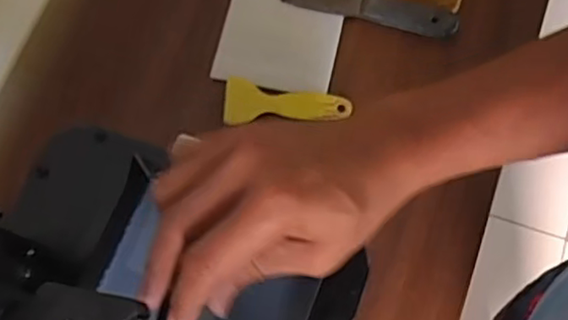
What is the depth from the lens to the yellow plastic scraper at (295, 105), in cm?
67.4
